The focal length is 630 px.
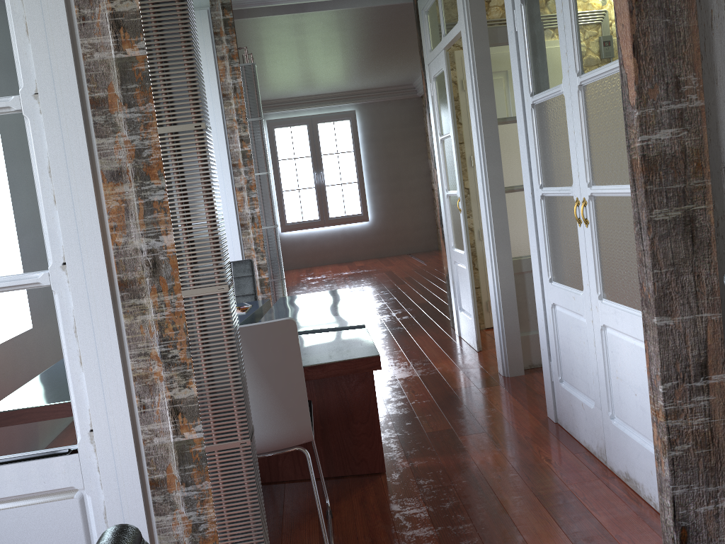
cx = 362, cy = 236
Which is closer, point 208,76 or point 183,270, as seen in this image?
point 183,270

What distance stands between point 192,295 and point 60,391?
1.40ft

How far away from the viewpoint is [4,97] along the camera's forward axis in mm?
1524

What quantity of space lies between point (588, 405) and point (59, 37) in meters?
2.44

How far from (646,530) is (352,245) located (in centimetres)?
930

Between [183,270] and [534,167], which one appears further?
[534,167]

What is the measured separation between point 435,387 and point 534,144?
1712mm

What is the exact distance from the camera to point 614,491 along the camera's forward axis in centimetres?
244

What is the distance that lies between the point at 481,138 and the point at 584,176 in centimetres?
139

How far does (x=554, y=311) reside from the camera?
9.91ft

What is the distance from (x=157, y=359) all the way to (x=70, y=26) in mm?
838

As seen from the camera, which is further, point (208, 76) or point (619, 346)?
point (208, 76)

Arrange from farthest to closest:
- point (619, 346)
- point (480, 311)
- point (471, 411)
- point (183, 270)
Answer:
point (480, 311) > point (471, 411) > point (619, 346) > point (183, 270)

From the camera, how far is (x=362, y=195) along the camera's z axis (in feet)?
36.7

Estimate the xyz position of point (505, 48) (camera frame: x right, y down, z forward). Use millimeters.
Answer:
(890, -1175, 3911)

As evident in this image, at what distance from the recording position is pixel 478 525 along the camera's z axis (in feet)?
7.61

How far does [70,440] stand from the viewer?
1.59m

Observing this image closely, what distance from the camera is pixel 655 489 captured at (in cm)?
225

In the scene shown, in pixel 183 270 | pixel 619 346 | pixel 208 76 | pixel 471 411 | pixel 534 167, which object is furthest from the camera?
pixel 208 76

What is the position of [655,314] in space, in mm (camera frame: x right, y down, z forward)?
(742, 195, 1585)

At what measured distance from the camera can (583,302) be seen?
265cm

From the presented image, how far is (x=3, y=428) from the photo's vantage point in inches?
62.0

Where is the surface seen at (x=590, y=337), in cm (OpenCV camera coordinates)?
(96, 42, 263)
